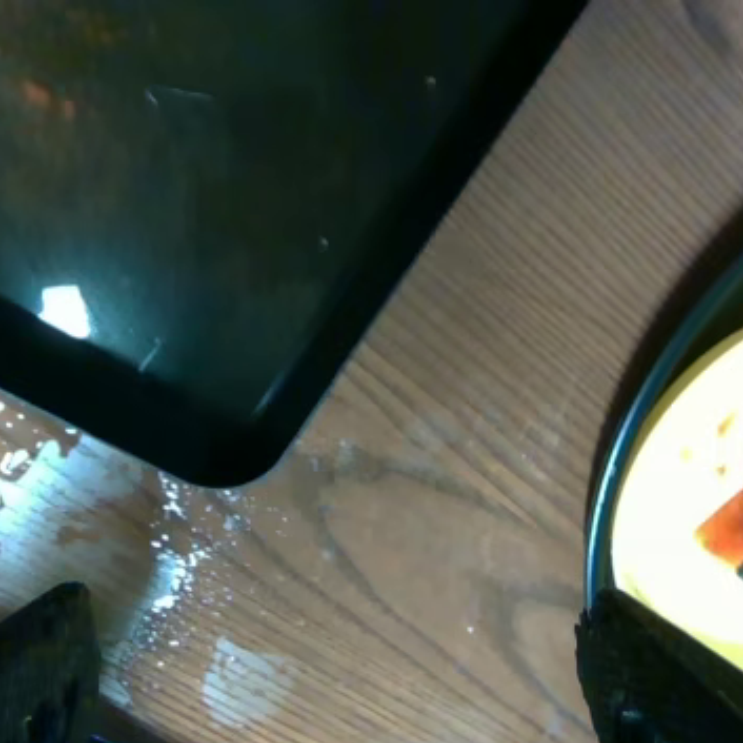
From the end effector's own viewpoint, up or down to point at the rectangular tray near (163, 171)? up
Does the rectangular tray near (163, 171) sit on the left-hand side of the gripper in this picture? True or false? True.
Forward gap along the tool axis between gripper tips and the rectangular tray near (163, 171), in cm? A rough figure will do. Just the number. 17
